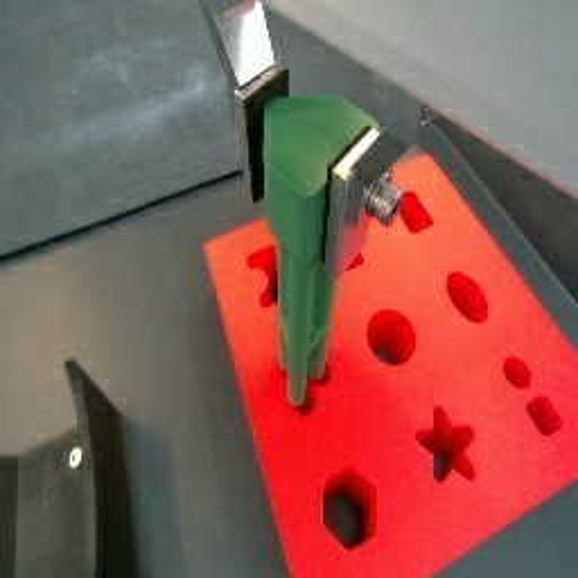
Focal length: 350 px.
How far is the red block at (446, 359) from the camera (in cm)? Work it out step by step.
True span ~ 22.9 cm
Opposite edges: (249, 413), (559, 329)
Apparent span = sqrt((559 - 249)**2 + (413 - 329)**2) = 321 px
Distance = focal length * true span / apparent span = 350 * 22.9 / 321 = 25.0 cm
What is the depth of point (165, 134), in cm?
38.6
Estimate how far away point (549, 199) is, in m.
0.33
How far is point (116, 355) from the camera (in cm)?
31.2
